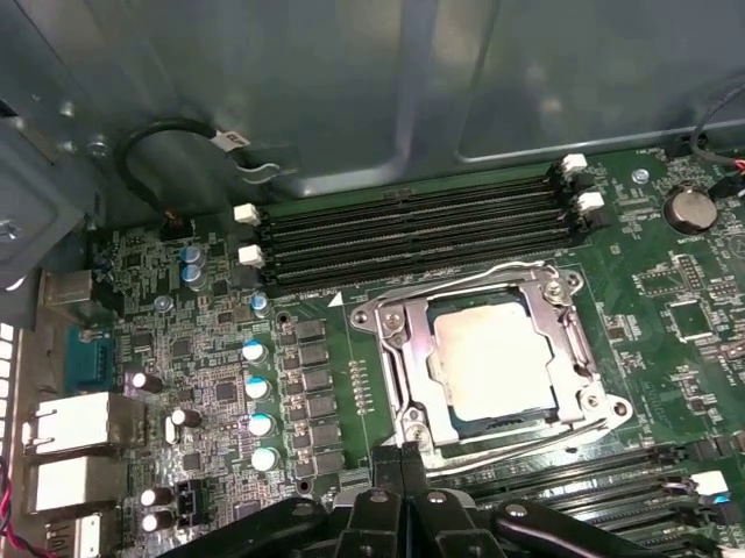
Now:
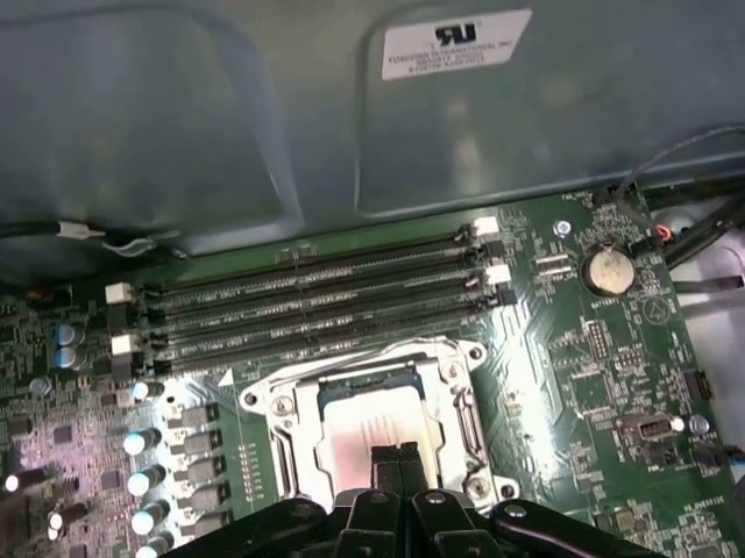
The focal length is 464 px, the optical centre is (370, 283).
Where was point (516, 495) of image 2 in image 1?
[628, 415]
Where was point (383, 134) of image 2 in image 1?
[507, 34]
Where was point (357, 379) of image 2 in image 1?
[462, 300]
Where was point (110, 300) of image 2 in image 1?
[237, 218]
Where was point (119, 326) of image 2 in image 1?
[245, 240]
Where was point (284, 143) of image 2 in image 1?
[427, 37]
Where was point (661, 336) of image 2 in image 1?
out of view
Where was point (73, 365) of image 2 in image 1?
[195, 283]
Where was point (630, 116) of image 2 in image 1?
[710, 39]
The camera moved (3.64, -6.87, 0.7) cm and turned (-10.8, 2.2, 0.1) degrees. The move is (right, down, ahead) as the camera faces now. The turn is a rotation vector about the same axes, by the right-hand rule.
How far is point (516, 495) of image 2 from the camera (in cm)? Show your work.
Match in image 1: (628, 415)
Lens distortion: small
Corrected for the turn = (628, 415) rotated by (10.8, -2.2, -0.1) degrees = (597, 322)
Parallax in y = 322 - 495 = -173 px
Pixels from centre = 322 - 283 = 39 px
Depth = (focal length * move down - pixels from centre * move ahead) / parallax = (464 * (-6.87) - 39 * 0.7) / (-173) = (-3187.68 - 27.3) / (-173) = -3214.98 / (-173) = 18.6 cm
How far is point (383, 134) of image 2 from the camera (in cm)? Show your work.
Match in image 1: (507, 34)
Lens distortion: small
Corrected for the turn = (507, 34) rotated by (10.8, -2.2, -0.1) degrees = (504, -89)
Parallax in y = -89 - 134 = -223 px
Pixels from centre = -89 - 283 = -372 px
Depth = (focal length * move down - pixels from centre * move ahead) / parallax = (464 * (-6.87) - (-372) * 0.7) / (-223) = (-3187.68 - (-260.4)) / (-223) = -2927.28 / (-223) = 13.1 cm
